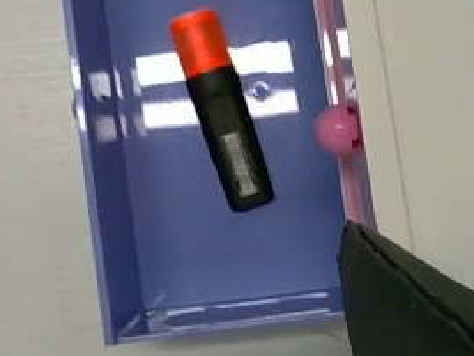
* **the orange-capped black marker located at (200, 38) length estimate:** 0.11 m
